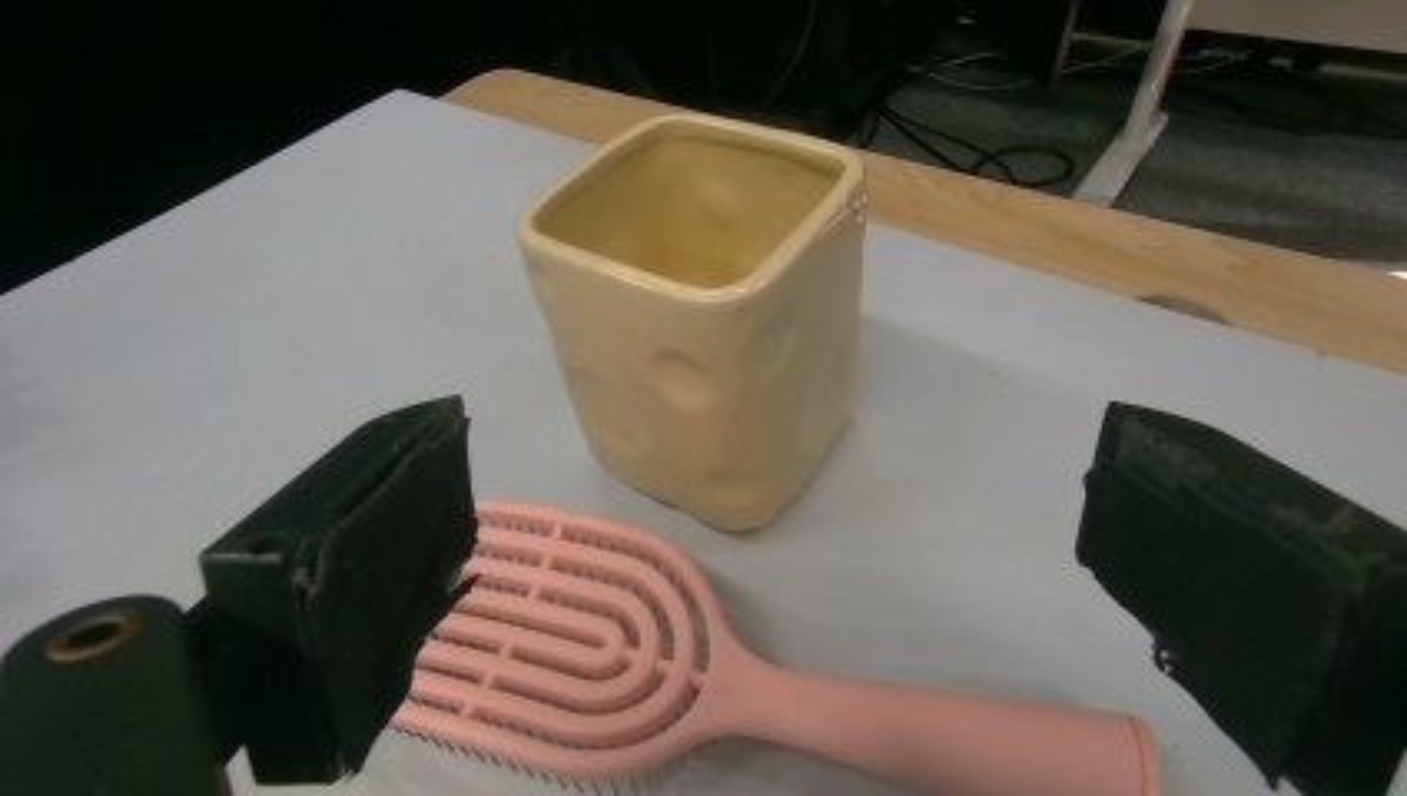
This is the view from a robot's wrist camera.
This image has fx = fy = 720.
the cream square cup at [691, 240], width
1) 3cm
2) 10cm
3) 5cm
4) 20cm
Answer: 2
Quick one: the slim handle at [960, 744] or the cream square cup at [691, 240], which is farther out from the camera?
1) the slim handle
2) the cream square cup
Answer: 2
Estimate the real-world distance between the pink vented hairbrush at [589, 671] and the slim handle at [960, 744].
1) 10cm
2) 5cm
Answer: 1
